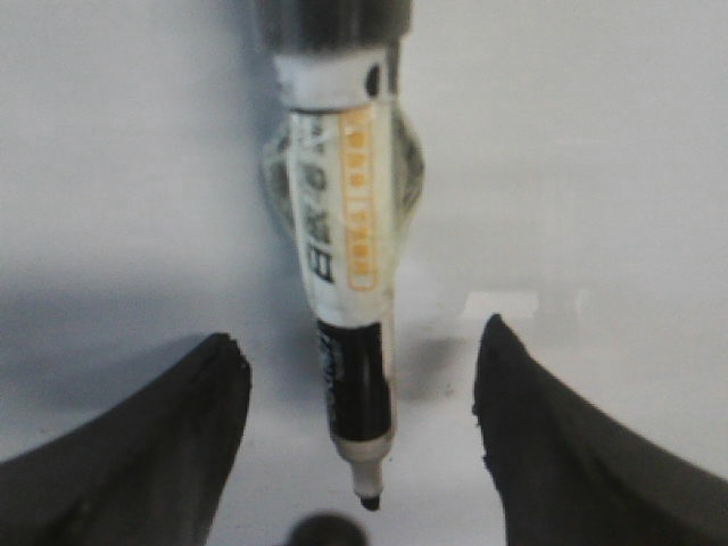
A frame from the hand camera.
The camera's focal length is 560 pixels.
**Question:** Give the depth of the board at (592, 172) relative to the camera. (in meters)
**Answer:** 0.118 m.

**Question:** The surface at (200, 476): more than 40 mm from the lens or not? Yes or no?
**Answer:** Yes.

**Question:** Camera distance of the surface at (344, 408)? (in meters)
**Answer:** 0.103 m.

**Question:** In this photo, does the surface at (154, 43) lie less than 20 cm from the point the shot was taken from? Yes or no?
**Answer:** Yes.

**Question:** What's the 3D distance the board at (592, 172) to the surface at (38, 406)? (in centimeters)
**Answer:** 14.3 cm.

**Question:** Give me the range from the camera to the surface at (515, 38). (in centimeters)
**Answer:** 10.3 cm.

